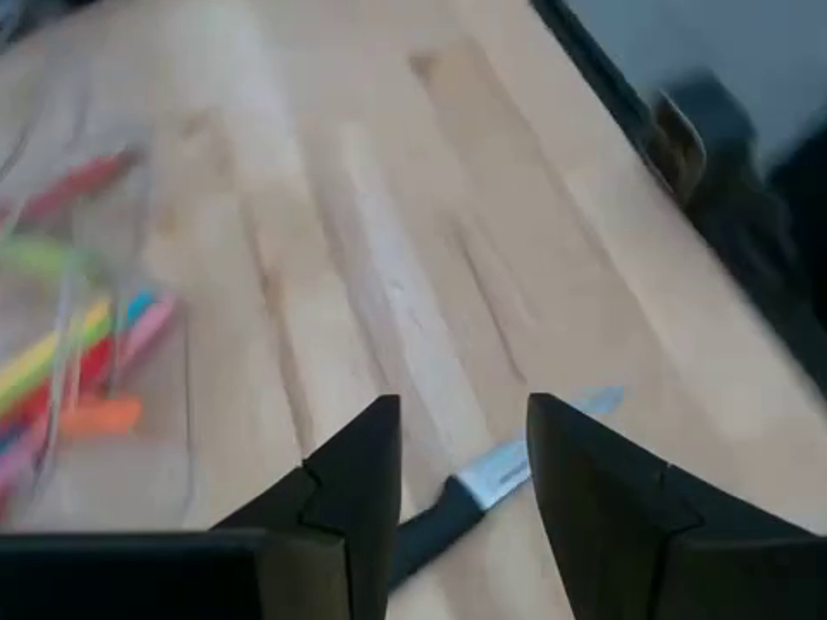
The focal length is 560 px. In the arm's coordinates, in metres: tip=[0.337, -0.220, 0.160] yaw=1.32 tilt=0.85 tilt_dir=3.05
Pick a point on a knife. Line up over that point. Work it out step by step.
Knife: pixel (498, 483)
Where the gripper would land: (494, 524)
Gap right in the image ≈ 0.003 m
Gap up in the image ≈ 0.017 m
Image right, in the arm's axes = (cos(yaw), sin(yaw)) = (cos(1.32), sin(1.32)) = (0.248, 0.969)
Image up, in the arm's axes = (-sin(yaw), cos(yaw)) = (-0.969, 0.248)
Move = gap right · image right + gap up · image up = 0.003 · (0.248, 0.969) + 0.017 · (-0.969, 0.248) = (-0.016, 0.007) m
New position = tip + move = (0.337, -0.220) + (-0.016, 0.007) = (0.321, -0.213) m
Length of the move = √((-0.016)² + 0.007²) = 0.017 m
Lined up before the move (within 0.02 m)? 0.017 < 0.02, so yes
